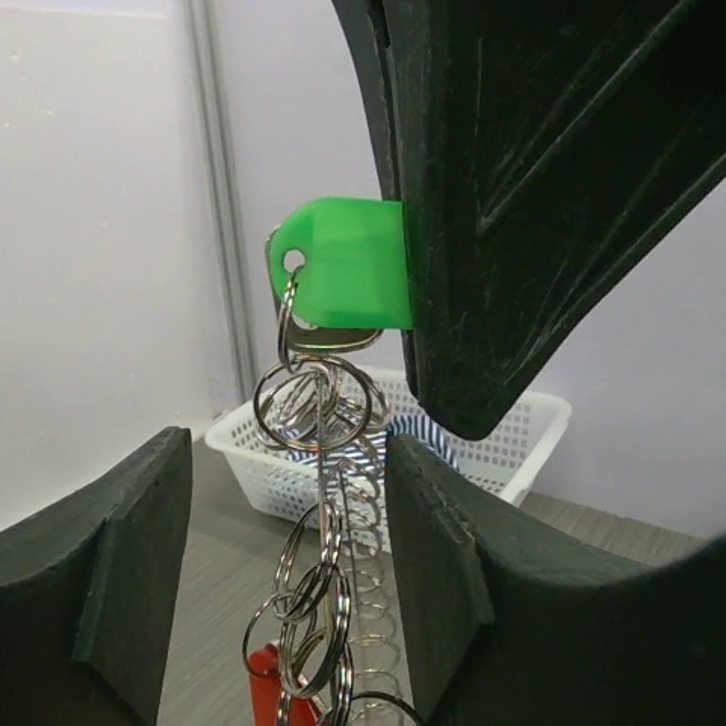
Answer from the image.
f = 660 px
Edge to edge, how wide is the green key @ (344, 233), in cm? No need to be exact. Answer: 2cm
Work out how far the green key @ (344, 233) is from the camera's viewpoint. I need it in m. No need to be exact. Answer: 0.11m
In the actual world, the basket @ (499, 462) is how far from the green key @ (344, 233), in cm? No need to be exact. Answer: 72cm
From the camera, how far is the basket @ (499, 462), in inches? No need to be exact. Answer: 31in
